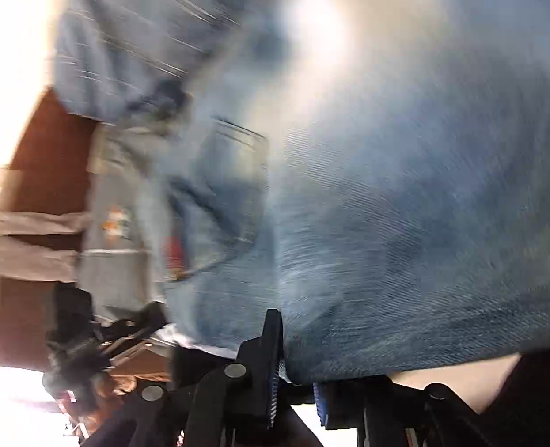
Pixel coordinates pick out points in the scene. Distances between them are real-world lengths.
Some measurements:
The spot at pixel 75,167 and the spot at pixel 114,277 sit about 43.4cm from each other.
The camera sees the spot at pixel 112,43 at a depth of 42.7cm.
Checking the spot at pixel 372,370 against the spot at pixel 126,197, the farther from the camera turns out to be the spot at pixel 126,197.
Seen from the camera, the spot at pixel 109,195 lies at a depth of 60.7cm.
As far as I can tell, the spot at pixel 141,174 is 54.5cm from the camera.
